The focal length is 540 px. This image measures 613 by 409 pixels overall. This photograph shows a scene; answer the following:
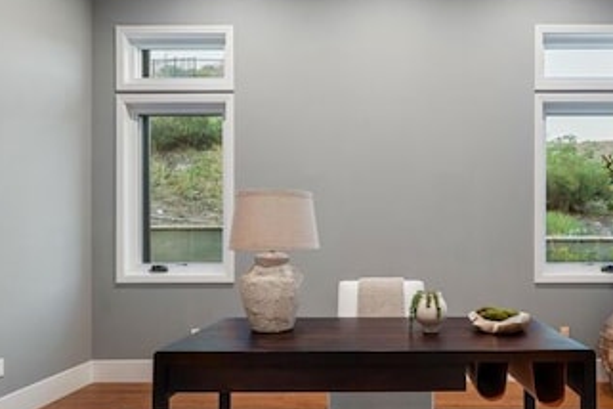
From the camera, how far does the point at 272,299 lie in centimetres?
230

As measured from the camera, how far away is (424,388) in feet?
6.22

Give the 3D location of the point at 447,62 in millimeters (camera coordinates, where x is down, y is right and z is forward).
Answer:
(-1106, 1122, 4158)

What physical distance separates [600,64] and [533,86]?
26.7 inches

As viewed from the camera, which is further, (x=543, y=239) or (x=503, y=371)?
(x=543, y=239)

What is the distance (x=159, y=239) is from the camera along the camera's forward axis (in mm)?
4678

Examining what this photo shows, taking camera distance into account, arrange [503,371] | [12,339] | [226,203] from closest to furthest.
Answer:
[503,371], [12,339], [226,203]

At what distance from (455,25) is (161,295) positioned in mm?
3105

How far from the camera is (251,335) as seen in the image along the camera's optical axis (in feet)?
7.47

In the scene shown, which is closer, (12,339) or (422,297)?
(422,297)

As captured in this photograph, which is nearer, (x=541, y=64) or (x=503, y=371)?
(x=503, y=371)

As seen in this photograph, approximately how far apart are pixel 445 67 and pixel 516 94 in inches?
23.2

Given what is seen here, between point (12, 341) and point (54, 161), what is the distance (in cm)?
124

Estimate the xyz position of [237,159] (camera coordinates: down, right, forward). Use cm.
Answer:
(-34, -50, 436)

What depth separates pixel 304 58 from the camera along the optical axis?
4.32 metres

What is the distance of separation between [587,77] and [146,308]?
3908mm

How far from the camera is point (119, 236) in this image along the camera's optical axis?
448cm

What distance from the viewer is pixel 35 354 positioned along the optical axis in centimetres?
381

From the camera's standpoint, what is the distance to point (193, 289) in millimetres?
4396

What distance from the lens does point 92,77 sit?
4580 mm

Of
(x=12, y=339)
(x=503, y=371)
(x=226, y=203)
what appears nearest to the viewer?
(x=503, y=371)

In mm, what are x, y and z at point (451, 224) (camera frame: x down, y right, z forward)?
(158, 1149, 4109)

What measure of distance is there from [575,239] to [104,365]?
385 cm
